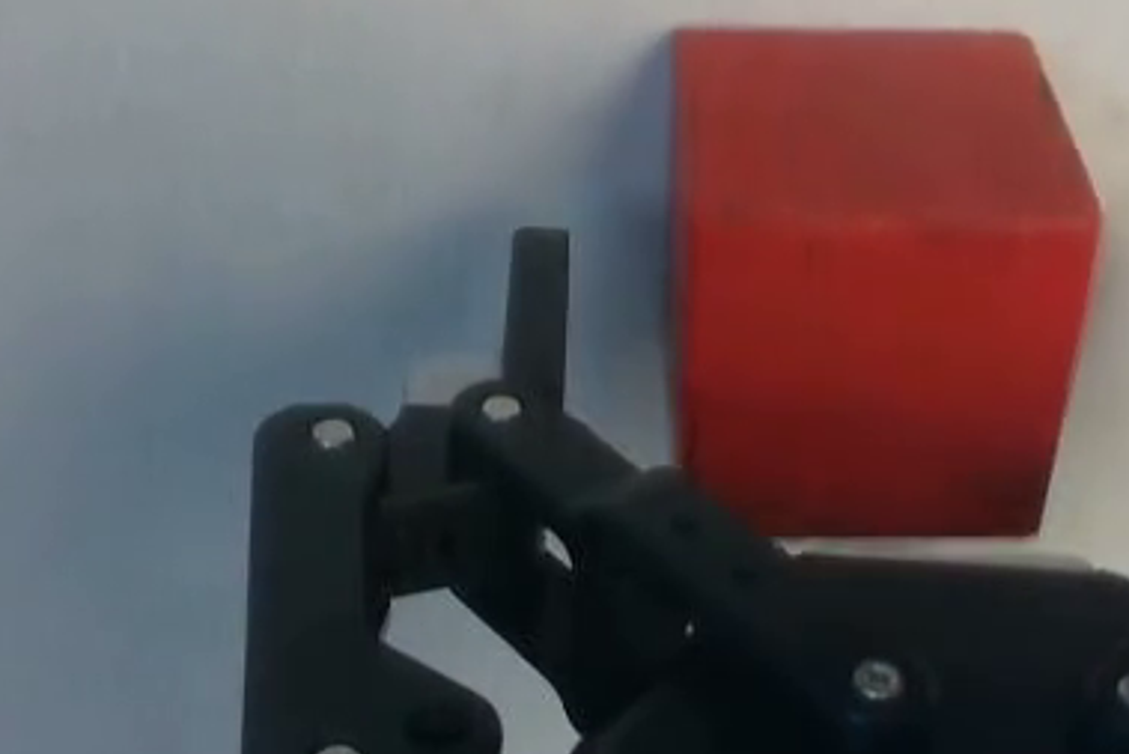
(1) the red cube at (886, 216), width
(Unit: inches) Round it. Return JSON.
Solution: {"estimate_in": 2}
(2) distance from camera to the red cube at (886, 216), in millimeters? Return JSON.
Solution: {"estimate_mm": 211}
